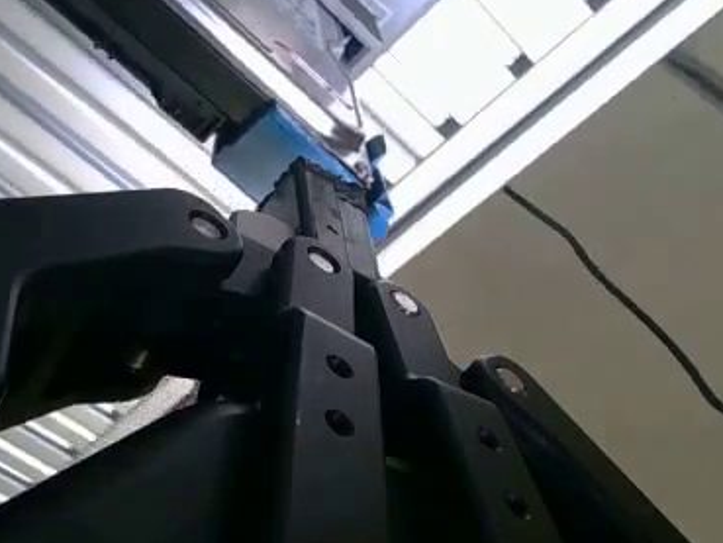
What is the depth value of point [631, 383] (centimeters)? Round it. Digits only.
157
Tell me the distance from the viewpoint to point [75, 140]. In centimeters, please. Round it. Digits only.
33
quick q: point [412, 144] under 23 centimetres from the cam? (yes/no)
No
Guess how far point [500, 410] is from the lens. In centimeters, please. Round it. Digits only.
11
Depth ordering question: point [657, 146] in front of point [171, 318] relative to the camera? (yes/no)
No
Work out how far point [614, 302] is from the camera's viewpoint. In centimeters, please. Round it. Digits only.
144
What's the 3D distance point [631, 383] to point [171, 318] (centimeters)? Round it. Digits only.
158
